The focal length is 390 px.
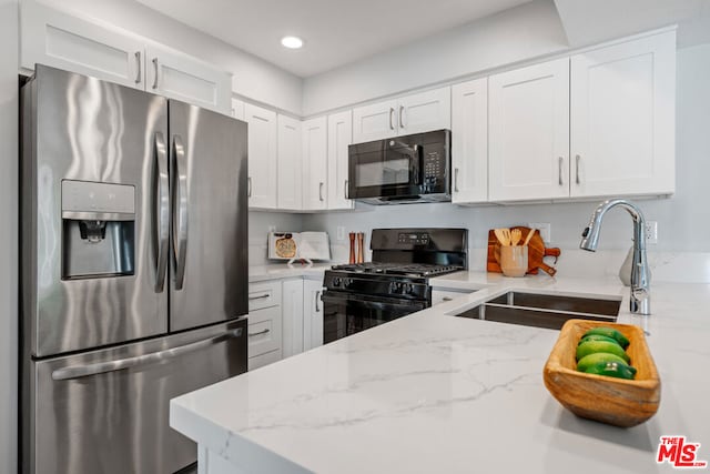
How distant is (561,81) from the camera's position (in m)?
2.15

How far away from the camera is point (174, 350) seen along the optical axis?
176cm

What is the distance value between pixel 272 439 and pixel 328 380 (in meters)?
0.20

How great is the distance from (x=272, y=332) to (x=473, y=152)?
5.71 ft

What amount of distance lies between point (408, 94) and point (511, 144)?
82 centimetres

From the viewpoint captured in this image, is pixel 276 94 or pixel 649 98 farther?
pixel 276 94

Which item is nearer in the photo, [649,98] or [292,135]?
[649,98]

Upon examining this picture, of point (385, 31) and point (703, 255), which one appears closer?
point (703, 255)

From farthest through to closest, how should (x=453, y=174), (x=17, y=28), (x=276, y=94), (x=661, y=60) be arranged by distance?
(x=276, y=94) > (x=453, y=174) > (x=661, y=60) > (x=17, y=28)

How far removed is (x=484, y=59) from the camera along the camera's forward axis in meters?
2.40

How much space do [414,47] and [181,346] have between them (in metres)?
2.33

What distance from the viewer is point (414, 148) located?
8.50 ft

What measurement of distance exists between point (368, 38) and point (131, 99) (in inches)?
63.1

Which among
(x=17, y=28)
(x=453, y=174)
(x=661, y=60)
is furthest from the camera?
(x=453, y=174)

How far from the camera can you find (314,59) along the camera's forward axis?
9.57 ft

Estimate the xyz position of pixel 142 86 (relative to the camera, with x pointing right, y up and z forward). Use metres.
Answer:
(-1.06, 0.76, 1.97)

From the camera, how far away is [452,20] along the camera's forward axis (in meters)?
2.42

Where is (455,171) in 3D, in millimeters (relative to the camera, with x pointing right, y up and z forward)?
(642, 419, 2521)

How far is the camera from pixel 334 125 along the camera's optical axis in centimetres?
308

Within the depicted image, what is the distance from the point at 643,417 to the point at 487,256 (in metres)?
2.25

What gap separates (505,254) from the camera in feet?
7.88

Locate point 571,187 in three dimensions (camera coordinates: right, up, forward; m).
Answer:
(1.17, 0.27, 2.12)

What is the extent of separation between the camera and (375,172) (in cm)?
278
